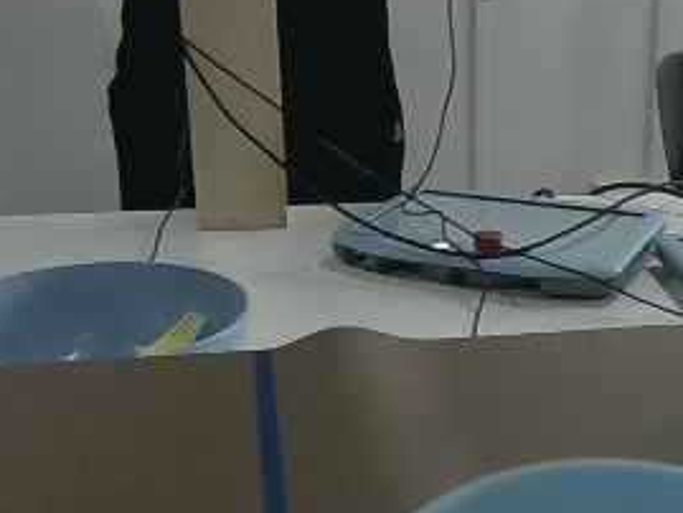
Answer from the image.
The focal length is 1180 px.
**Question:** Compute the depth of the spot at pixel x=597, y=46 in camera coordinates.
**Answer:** It's roughly 260.1 cm from the lens.

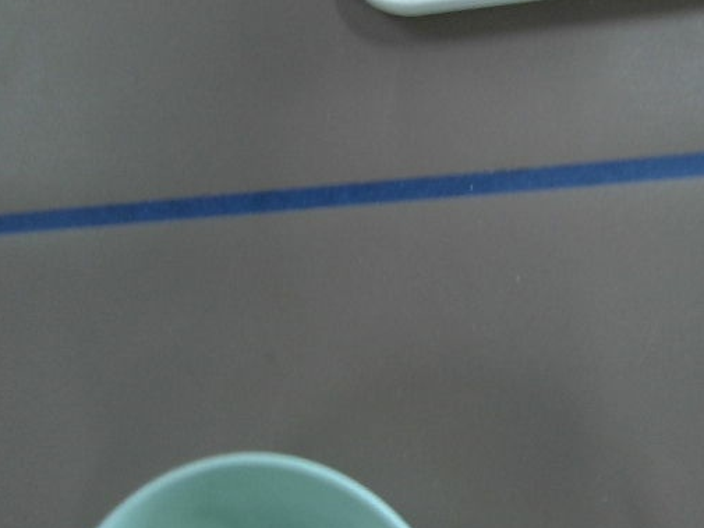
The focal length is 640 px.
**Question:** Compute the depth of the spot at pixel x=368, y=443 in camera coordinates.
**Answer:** It's roughly 24.7 cm from the lens.

